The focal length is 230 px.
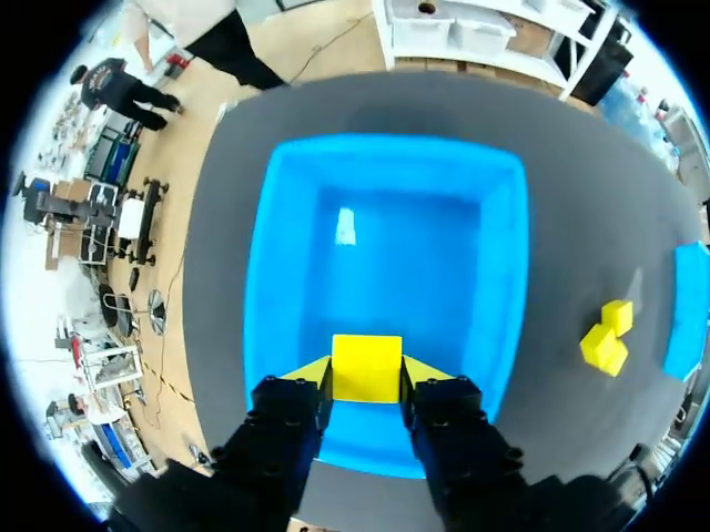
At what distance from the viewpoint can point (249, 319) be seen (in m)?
0.138

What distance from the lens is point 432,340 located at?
0.181 m

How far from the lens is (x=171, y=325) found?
3.156 feet

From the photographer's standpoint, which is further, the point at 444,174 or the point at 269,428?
the point at 444,174

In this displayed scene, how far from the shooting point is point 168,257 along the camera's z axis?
1058mm

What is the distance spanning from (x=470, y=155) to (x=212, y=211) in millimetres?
278

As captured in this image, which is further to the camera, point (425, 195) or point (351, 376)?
point (425, 195)

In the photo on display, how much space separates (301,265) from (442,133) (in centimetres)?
18.2

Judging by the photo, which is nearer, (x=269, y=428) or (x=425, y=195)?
(x=269, y=428)

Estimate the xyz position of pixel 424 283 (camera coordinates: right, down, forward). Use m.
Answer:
(0.047, 0.010, 0.185)

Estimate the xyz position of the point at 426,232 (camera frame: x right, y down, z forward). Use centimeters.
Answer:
(5.0, -3.2, 18.6)

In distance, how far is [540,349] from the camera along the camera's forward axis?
16.4 centimetres

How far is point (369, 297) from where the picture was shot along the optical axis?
19.2 cm

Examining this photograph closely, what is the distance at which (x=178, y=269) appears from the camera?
3.268 feet

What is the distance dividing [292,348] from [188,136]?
194.5 cm

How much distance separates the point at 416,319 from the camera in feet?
0.604

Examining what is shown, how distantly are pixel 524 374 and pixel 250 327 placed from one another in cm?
23.4
